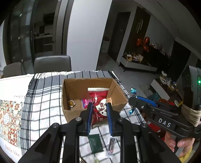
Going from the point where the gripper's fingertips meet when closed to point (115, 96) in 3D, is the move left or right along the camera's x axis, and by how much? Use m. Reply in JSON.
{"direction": "right", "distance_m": 0.076}

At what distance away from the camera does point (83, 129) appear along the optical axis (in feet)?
0.218

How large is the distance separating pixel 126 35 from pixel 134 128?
272.8 centimetres

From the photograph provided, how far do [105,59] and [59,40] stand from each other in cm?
198.6

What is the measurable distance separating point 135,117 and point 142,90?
1.725 meters

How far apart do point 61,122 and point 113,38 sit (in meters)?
3.386

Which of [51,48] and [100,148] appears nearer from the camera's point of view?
[100,148]

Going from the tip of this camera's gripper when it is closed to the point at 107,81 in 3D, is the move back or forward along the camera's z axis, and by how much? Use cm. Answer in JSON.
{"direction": "forward", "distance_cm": 23.8}

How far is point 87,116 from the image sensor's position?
0.086m

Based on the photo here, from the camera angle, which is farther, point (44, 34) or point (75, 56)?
point (44, 34)

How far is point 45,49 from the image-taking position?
2341 mm

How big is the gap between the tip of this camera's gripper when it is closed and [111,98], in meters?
0.272

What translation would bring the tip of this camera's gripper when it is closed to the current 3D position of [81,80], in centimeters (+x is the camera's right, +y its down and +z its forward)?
(-7.4, -5.7, 18.9)

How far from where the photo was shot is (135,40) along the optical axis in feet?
6.584

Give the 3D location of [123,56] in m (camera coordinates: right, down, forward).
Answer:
(0.765, -0.932, 2.302)

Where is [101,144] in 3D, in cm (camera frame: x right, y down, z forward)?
(0.9, 25.3, 26.1)

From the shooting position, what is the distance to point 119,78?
2.016 m

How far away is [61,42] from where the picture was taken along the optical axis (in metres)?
1.069

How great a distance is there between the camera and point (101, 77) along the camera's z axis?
62.1 centimetres

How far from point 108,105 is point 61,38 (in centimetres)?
140.5

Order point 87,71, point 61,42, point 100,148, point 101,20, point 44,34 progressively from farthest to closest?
point 44,34 → point 61,42 → point 101,20 → point 87,71 → point 100,148

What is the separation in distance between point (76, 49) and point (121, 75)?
1.436 metres

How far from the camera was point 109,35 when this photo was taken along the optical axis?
2.933 meters

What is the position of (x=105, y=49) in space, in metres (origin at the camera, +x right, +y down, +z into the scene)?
(0.266, -1.665, 3.280)

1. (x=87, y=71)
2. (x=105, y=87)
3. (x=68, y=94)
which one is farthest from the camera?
(x=87, y=71)

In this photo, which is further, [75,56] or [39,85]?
[75,56]

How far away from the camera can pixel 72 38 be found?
1.015 metres
